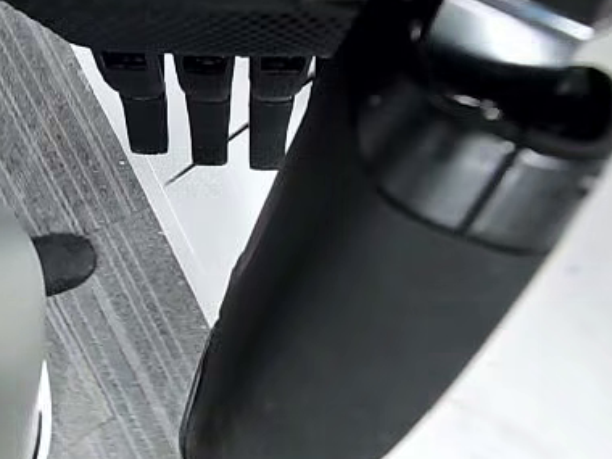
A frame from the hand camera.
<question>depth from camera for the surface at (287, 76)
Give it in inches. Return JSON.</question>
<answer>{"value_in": 4.5}</answer>
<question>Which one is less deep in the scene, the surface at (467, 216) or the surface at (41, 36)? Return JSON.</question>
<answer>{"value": "surface at (467, 216)"}</answer>
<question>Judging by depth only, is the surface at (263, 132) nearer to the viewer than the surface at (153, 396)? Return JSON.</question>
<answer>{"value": true}</answer>
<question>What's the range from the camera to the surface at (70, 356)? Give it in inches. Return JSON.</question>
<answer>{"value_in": 21.5}</answer>
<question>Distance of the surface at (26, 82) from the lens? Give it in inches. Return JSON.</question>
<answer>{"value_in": 21.0}</answer>
